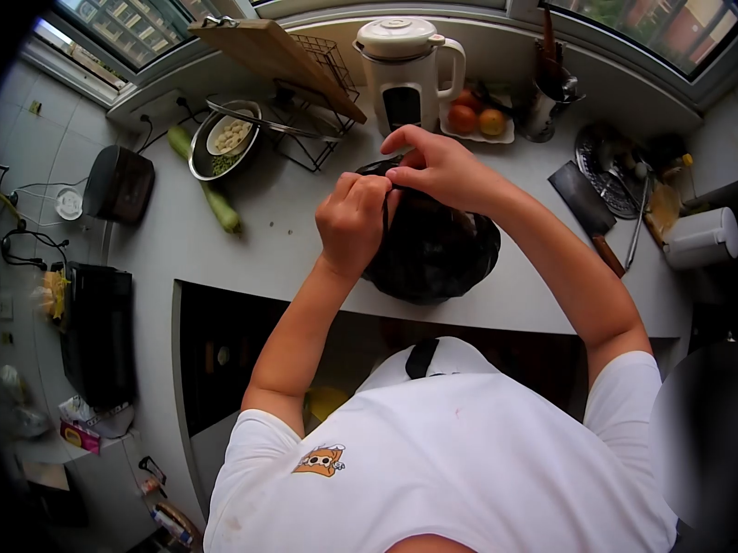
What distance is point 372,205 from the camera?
0.262 meters

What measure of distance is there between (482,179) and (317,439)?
311 mm

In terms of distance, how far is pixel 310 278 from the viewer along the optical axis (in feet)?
1.130

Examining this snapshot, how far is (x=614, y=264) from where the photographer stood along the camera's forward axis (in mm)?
476

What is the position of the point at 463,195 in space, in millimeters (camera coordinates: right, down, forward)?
(84, -74, 240)

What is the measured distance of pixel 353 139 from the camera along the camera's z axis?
2.078 feet

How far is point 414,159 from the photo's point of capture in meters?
0.293

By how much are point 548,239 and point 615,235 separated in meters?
0.510

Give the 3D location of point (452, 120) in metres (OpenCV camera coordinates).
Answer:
(0.181, -0.351, 0.549)

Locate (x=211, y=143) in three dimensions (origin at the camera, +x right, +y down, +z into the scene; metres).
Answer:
(-0.463, -0.378, 0.663)

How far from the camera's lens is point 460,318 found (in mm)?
525

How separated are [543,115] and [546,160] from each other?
11.6cm

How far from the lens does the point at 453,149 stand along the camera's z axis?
0.794 ft

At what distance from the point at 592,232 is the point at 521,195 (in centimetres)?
46.9

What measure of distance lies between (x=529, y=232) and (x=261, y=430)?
13.69 inches

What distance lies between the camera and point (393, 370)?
1.349ft

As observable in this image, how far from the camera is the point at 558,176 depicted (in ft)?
1.749

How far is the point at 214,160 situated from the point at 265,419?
0.751 m
